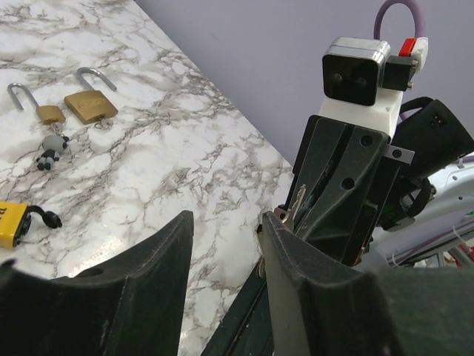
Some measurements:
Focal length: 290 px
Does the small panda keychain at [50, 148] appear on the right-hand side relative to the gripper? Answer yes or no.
no
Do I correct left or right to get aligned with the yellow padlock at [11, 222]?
left
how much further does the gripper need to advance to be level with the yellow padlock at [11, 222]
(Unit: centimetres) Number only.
7.7
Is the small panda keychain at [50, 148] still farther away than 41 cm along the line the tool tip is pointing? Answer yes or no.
no
